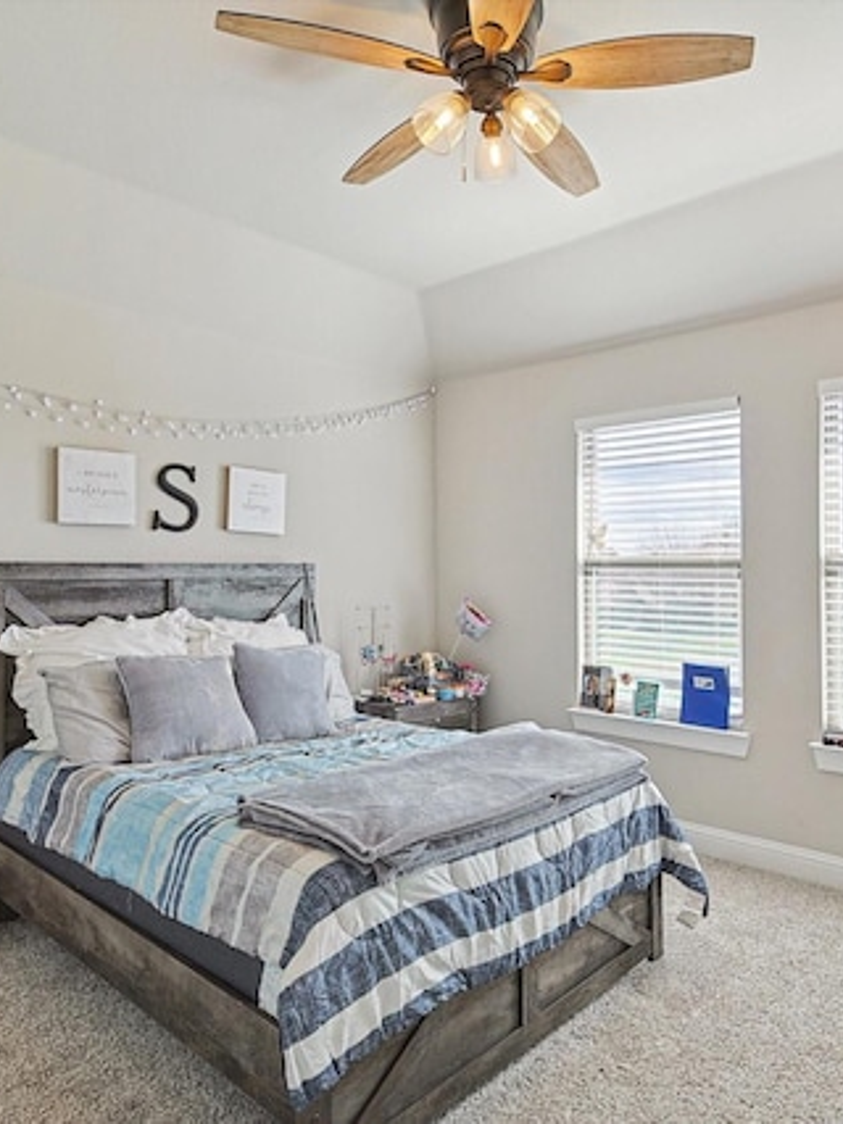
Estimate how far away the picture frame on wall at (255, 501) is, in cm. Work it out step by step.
Edge pixels: (255, 467), (255, 535)
Real size ≈ 32.4 cm
Size in pixels = 535 − 467 = 68 px
Focal length ≈ 790 px
Distance from the camera = focal length × real size ÷ size in pixels = 790 × 32.4 ÷ 68 = 376.4 cm
